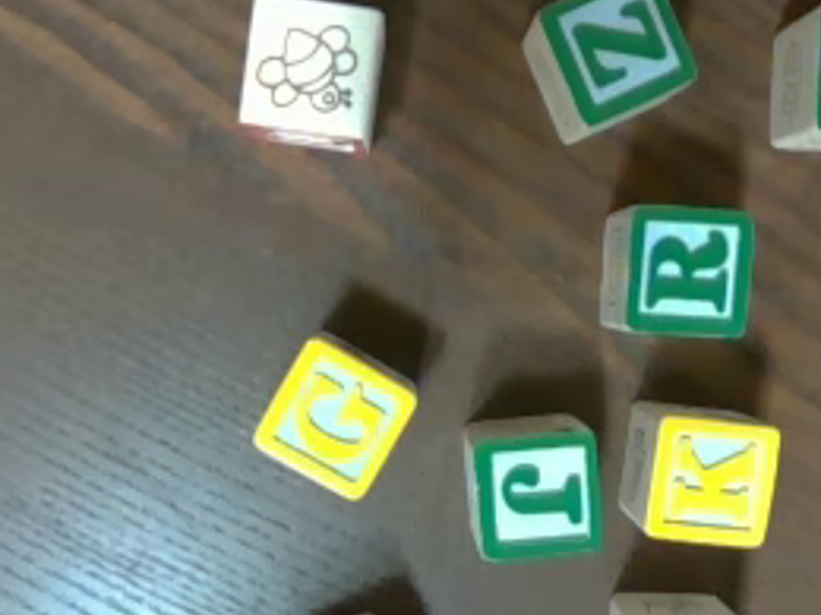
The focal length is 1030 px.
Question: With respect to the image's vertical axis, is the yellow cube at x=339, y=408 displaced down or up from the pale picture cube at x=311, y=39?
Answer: down

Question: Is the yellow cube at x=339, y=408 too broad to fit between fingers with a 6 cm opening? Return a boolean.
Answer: false

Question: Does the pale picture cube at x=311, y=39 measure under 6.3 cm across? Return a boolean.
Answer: true

